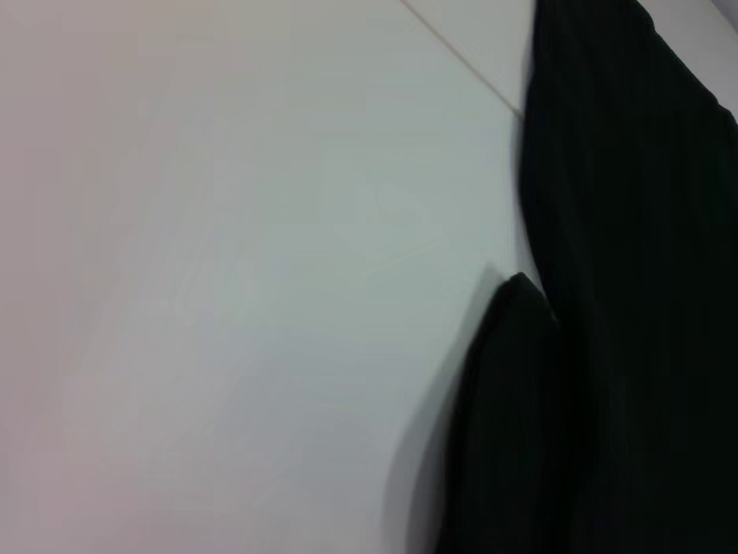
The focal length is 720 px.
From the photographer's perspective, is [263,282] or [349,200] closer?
[263,282]

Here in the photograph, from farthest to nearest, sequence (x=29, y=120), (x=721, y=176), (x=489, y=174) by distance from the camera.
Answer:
(x=721, y=176)
(x=489, y=174)
(x=29, y=120)

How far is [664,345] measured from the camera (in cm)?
36.8

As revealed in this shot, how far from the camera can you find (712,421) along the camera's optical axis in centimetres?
36.7

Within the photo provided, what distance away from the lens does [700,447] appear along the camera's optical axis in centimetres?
34.6

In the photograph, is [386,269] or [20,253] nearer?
[20,253]

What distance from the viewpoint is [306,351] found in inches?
8.33

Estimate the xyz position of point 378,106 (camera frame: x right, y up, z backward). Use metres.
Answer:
(0.004, 0.069, -0.296)

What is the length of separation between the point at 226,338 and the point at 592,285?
0.605 feet

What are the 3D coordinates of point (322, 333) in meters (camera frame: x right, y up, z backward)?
(-0.014, -0.017, -0.220)

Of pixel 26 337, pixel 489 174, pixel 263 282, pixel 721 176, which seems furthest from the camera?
pixel 721 176

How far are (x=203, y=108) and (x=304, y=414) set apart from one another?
0.329 ft

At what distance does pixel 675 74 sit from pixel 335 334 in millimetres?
475

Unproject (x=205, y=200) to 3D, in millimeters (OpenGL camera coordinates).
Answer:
(-48, 22, -211)

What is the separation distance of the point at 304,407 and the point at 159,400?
44mm

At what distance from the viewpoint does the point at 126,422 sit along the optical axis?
16.5 cm

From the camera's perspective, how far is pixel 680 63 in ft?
1.991

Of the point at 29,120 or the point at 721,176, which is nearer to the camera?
the point at 29,120

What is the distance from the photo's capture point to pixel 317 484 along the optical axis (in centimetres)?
19.4

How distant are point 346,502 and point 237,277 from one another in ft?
0.228

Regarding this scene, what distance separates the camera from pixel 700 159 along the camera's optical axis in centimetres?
53.5

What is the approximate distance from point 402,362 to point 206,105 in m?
0.104

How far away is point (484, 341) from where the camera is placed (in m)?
0.270
